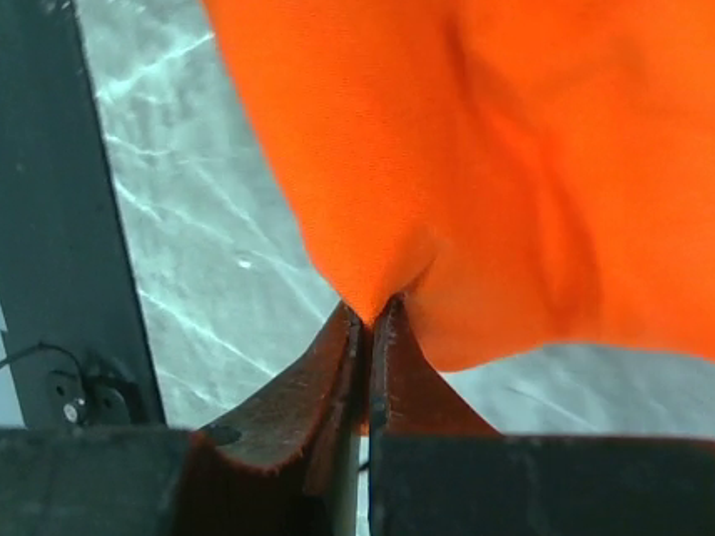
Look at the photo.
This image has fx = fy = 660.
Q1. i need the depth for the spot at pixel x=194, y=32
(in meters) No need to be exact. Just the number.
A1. 0.25

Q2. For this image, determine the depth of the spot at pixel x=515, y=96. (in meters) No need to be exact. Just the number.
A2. 0.19

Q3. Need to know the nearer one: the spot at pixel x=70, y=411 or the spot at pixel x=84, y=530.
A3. spot at pixel x=84, y=530

